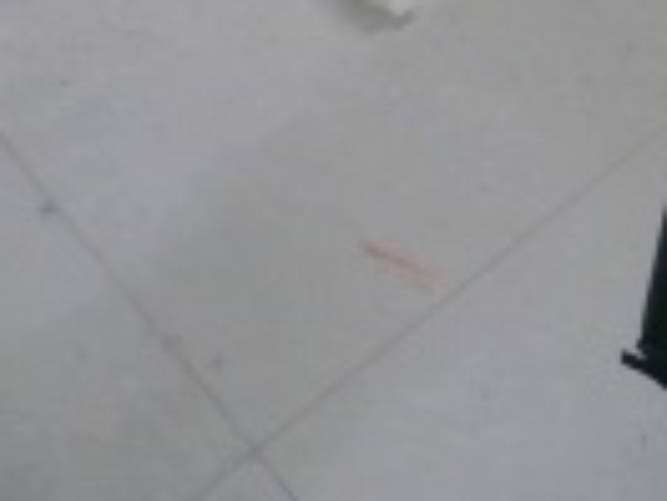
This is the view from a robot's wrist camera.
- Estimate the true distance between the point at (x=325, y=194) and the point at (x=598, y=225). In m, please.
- Roughly 0.050 m in a straight line.
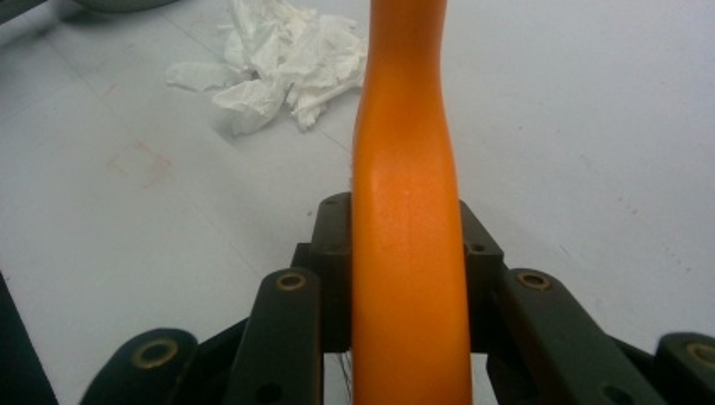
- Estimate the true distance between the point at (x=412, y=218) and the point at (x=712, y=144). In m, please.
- Roughly 0.235 m in a straight line.
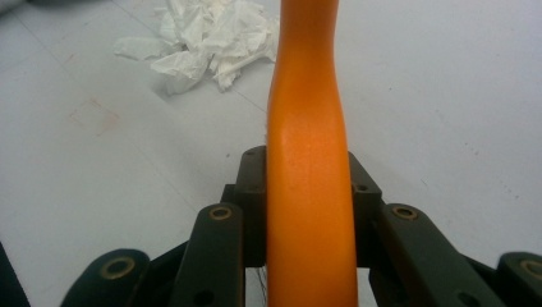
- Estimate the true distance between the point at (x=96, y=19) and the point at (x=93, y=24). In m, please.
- Roughly 0.010 m in a straight line.
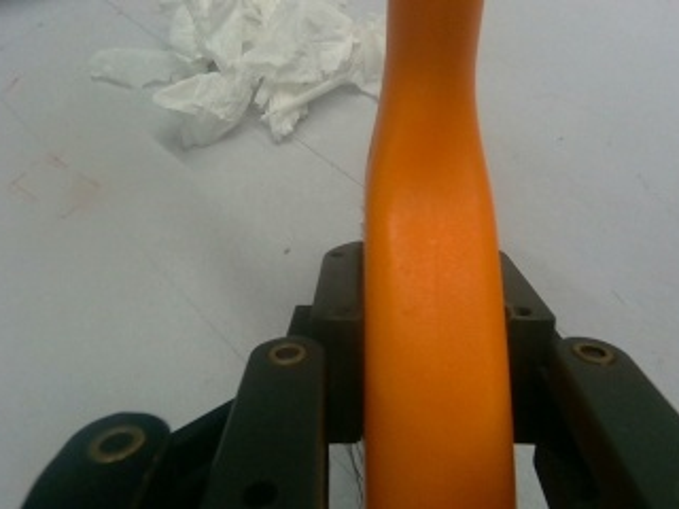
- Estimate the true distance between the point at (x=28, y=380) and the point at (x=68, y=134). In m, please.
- Roughly 0.136 m in a straight line.
